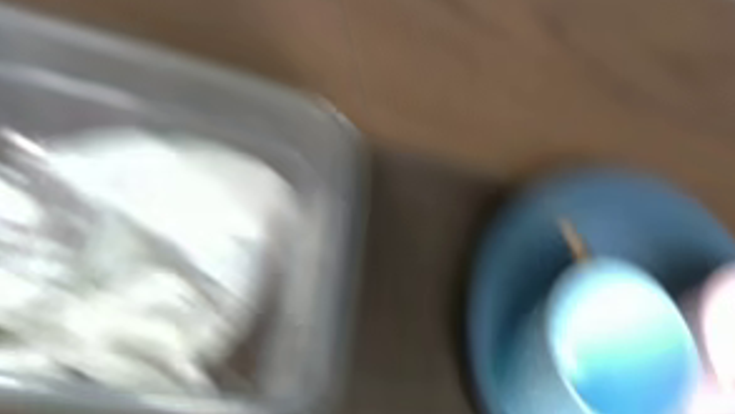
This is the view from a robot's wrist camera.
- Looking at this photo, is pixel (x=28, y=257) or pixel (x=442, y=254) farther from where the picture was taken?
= pixel (x=442, y=254)
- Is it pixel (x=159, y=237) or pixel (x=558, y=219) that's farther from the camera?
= pixel (x=558, y=219)
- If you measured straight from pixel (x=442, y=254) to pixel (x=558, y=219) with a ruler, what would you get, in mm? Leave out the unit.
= 67
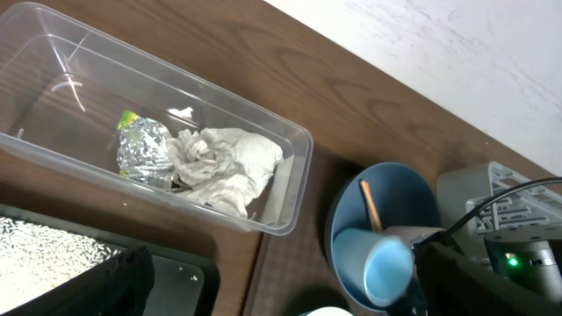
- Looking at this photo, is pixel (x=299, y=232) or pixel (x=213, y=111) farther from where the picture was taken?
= pixel (x=299, y=232)
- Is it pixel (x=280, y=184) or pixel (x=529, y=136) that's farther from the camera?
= pixel (x=529, y=136)
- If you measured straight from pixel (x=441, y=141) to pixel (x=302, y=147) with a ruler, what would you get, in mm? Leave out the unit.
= 409
